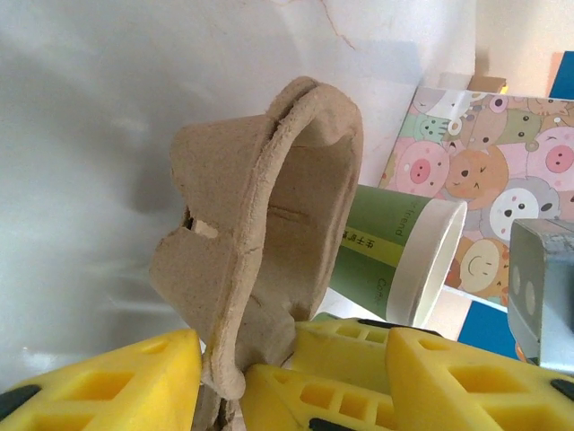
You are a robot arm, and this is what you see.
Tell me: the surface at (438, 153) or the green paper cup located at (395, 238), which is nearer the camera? The green paper cup located at (395, 238) is nearer.
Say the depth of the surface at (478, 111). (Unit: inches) Roughly 14.6 inches from the viewpoint.
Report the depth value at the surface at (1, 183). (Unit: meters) Looks like 0.110 meters.
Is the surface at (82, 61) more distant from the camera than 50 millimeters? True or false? True
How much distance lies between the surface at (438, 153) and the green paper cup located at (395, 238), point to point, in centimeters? Best guess: 23.7 centimeters.
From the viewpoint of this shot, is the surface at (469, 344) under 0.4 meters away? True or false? False
